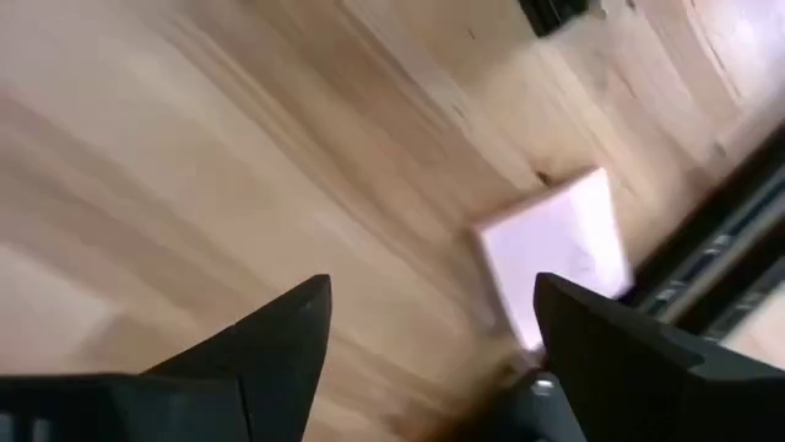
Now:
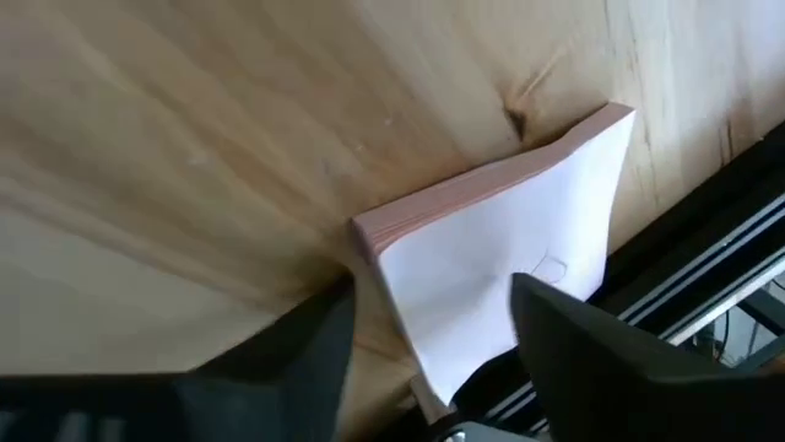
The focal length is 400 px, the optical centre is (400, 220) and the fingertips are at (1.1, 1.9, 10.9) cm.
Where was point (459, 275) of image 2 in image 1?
[528, 259]
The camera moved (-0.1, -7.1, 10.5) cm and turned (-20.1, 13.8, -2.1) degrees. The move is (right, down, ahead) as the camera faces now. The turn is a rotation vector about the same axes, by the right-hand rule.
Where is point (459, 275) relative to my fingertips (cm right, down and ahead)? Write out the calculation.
In image 1: (528, 259)
Lens distortion: small
With the camera's turn undone = (528, 259) rotated by (20.1, -13.8, 2.1) degrees = (430, 120)
Shift in y = 120 - 275 = -155 px
Pixels from centre = 120 - 220 = -100 px
Depth = (focal length × move down - pixels from centre × move ahead) / shift = (400 × (-7.1) - (-100) × 10.5) / (-155) = (-2840 - (-1050)) / (-155) = -1790 / (-155) = 11.5 cm
Right of the camera = (x - centre x) × depth / focal length = (459 - 400) × 11.5 / 400 = 1.7 cm
Down from the camera = (y - centre y) × depth / focal length = (275 - 220) × 11.5 / 400 = 1.6 cm
Offset = (right, down, depth) - fingertips = (1.7, 1.6, 11.5) - (1.1, 1.9, 10.9) = (0.6, -0.3, 0.6) cm
Between the fingers? maybe
